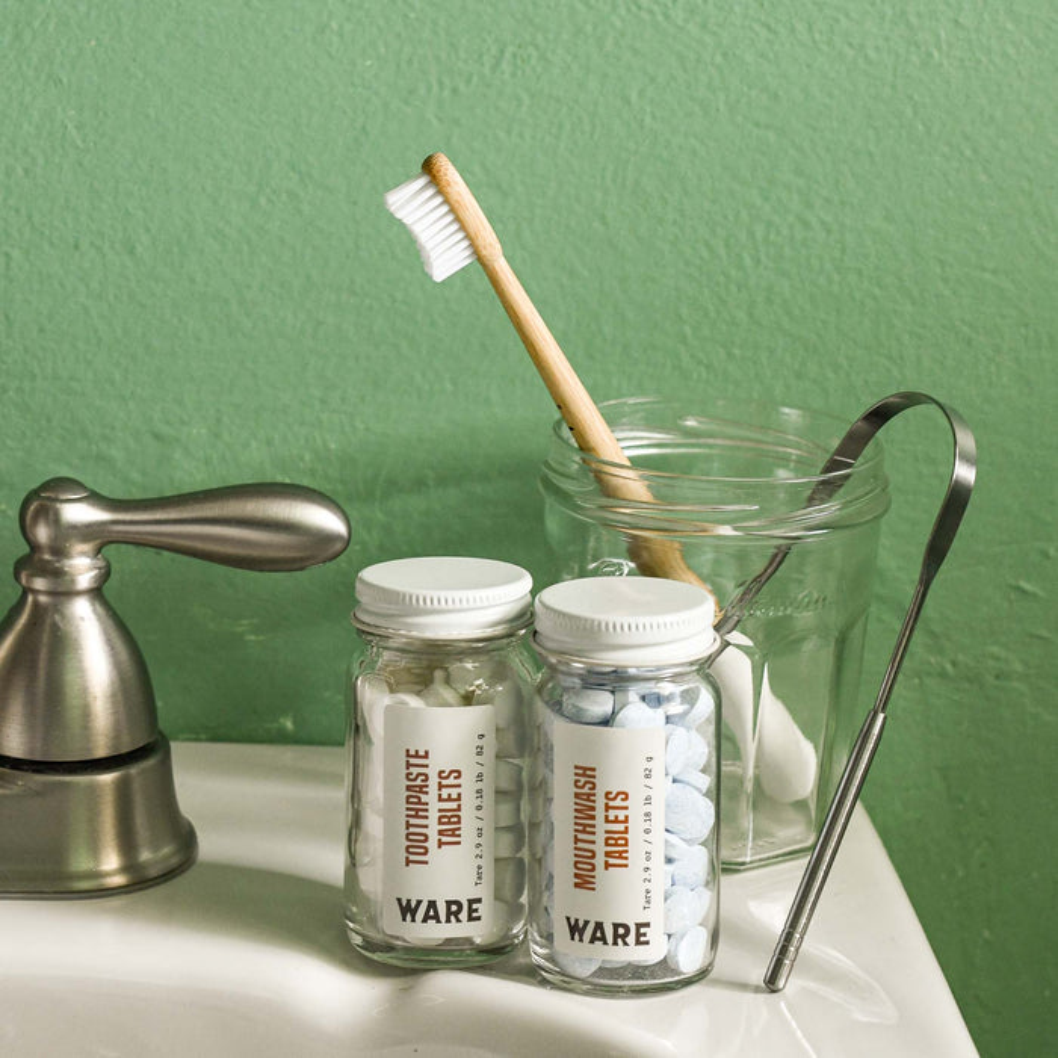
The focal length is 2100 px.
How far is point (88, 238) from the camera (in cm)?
57.4
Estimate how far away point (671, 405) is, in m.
0.569
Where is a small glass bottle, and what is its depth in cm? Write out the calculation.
Pixel: (623, 786)
Opposite edges: (620, 992), (626, 578)
Apparent size = sqrt((626 - 620)^2 + (992 - 578)^2) = 414 px
Physical size: about 9.0 cm
Distance = focal length * physical size / apparent size = 2100 * 9.0 / 414 = 45.7 cm
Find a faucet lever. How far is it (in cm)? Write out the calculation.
Pixel: (183, 526)
Opposite edges: (23, 526), (346, 526)
Apparent size = 346 - 23 = 323 px
Physical size: about 7.8 cm
Distance = focal length * physical size / apparent size = 2100 * 7.8 / 323 = 50.7 cm
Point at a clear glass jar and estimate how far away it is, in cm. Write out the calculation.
Pixel: (727, 547)
Opposite edges: (682, 402), (818, 829)
Apparent size = sqrt((818 - 682)^2 + (829 - 402)^2) = 448 px
Physical size: about 11.2 cm
Distance = focal length * physical size / apparent size = 2100 * 11.2 / 448 = 52.5 cm
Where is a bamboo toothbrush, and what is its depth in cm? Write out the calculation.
Pixel: (472, 241)
Opposite edges: (422, 168), (712, 594)
Apparent size = sqrt((712 - 422)^2 + (594 - 168)^2) = 515 px
Physical size: about 12.5 cm
Distance = focal length * physical size / apparent size = 2100 * 12.5 / 515 = 51.0 cm
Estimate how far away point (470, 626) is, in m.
0.465
